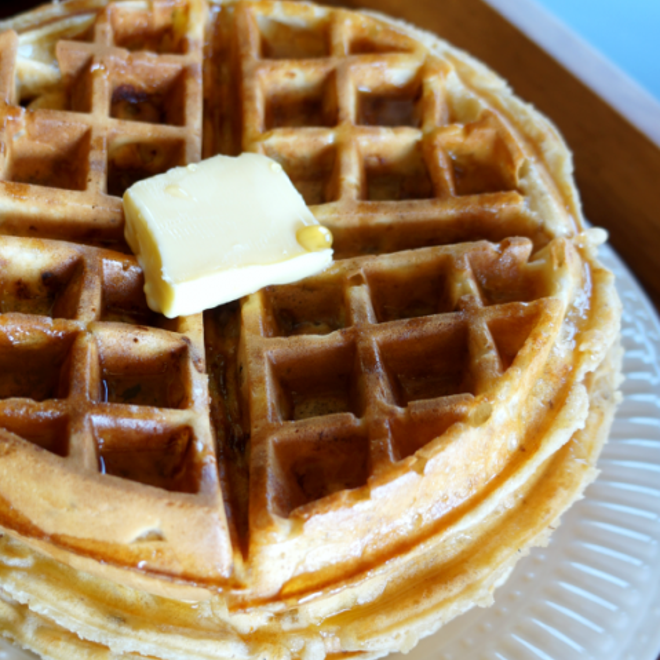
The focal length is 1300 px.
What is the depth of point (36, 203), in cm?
31.2
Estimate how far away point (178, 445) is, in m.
0.282
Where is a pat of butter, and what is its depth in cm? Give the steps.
Pixel: (221, 233)
Opposite edges: (127, 240), (325, 228)
Size in pixels = sqrt((325 - 127)^2 + (240 - 228)^2) = 198 px
Real size: about 4.6 cm
Depth = focal length * real size / size in pixels = 1300 * 4.6 / 198 = 30.2 cm
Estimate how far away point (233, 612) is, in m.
0.272
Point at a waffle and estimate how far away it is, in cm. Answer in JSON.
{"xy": [240, 400], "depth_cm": 29.9}
